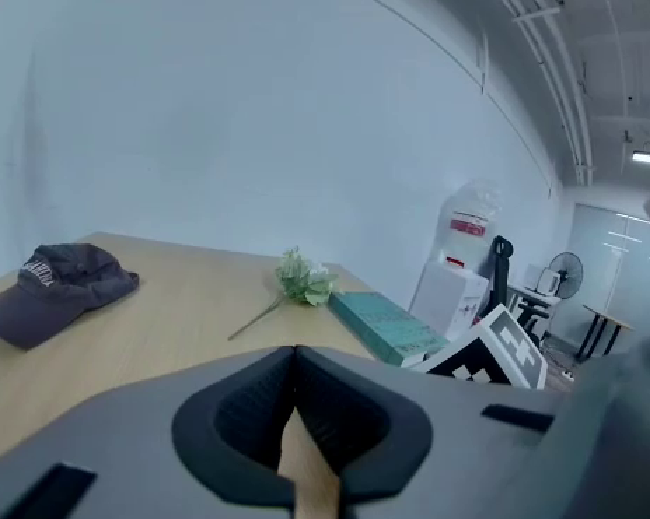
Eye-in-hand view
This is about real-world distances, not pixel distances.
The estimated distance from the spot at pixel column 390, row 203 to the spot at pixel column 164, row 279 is 109.9 cm.
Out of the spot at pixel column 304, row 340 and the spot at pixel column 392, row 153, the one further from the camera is the spot at pixel column 392, row 153.
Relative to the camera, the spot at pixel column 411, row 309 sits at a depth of 152.4 cm.
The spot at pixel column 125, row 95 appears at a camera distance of 45.8 cm.
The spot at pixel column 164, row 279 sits 44.6 cm from the camera.
